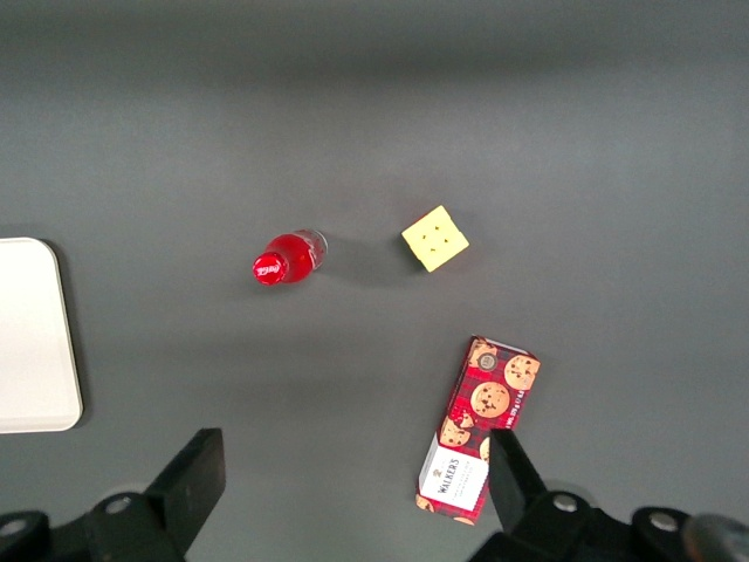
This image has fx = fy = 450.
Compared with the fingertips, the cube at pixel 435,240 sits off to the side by 71mm to the right.
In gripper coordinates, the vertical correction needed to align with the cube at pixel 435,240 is 53mm up.
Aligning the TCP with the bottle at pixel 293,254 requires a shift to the left.
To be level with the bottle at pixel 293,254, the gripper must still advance 280mm.
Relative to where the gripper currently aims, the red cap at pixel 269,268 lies 88mm to the left and 33mm up.
